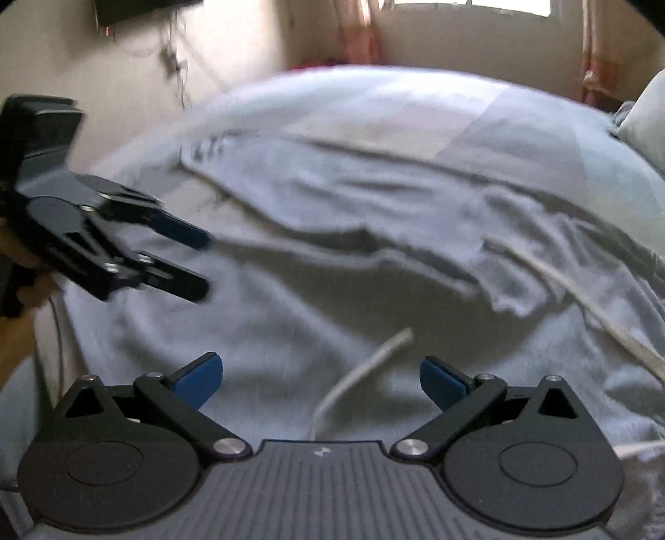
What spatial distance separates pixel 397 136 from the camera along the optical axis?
467mm

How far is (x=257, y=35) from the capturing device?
1.73 metres

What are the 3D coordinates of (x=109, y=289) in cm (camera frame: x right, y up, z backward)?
(-9.5, -0.2, -11.2)

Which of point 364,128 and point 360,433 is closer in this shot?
point 360,433

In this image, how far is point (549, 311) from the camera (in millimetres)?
189

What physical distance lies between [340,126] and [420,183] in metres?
0.27

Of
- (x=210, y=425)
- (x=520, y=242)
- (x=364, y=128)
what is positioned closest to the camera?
(x=210, y=425)

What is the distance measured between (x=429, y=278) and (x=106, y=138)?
75.15 inches

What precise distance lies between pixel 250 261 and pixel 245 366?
0.378ft

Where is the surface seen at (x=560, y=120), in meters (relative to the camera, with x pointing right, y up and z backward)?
(0.621, 0.433, -0.543)

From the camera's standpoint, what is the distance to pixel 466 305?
8.21 inches

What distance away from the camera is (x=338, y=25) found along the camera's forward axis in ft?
6.22

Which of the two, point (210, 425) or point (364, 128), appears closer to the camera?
point (210, 425)

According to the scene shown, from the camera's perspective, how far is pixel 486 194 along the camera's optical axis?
314 mm

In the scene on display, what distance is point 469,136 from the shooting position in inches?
17.60

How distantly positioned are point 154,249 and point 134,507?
0.36 meters

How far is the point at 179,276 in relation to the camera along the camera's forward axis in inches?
5.94

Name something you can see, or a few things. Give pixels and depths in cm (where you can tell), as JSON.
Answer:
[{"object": "dark screen", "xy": [137, 8]}, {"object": "sweatpants", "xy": [332, 207], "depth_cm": 34.1}]
